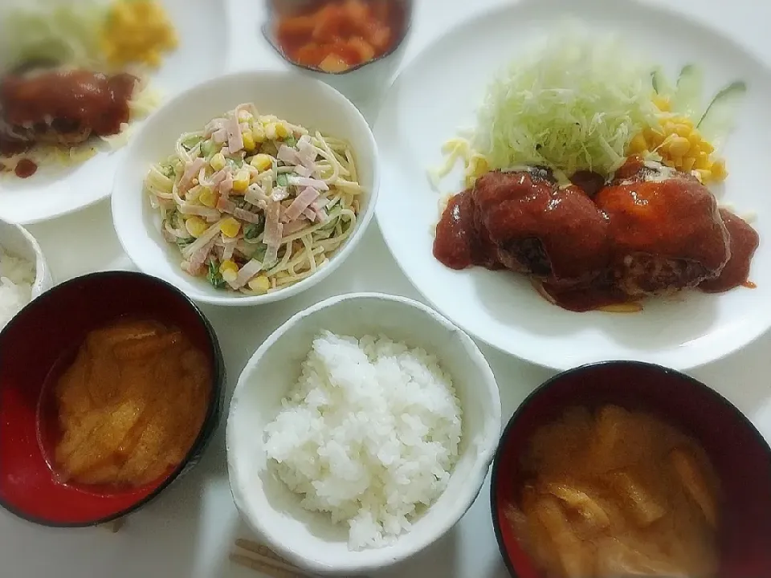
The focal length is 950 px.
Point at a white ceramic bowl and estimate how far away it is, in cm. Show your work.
Position in the image: (194, 116)
Opposite edges: (117, 232), (351, 104)
Size in the image = sqrt((351 - 117)**2 + (232 - 104)**2) = 267 px
Real size ~ 14.4 cm
Distance = focal length * real size / size in the image = 950 * 14.4 / 267 = 51.2 cm
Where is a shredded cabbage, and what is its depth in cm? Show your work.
Position in the image: (567, 105)
Opposite edges: (472, 142), (649, 76)
Size in the image = sqrt((649 - 472)**2 + (142 - 76)**2) = 189 px
Real size ~ 10.4 cm
Distance = focal length * real size / size in the image = 950 * 10.4 / 189 = 52.3 cm
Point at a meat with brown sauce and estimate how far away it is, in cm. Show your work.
Position in the image: (662, 230)
Opposite edges: (621, 169), (698, 283)
Size in the image = sqrt((698 - 621)**2 + (283 - 169)**2) = 138 px
Real size ~ 6.9 cm
Distance = focal length * real size / size in the image = 950 * 6.9 / 138 = 47.5 cm
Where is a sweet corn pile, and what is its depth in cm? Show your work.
Position in the image: (679, 145)
Opposite edges: (647, 127), (725, 177)
Size in the image = sqrt((725 - 647)**2 + (177 - 127)**2) = 93 px
Real size ~ 5.0 cm
Distance = focal length * real size / size in the image = 950 * 5.0 / 93 = 51.1 cm
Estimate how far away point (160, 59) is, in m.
0.566
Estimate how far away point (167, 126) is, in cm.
51.8
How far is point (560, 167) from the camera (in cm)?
52.1
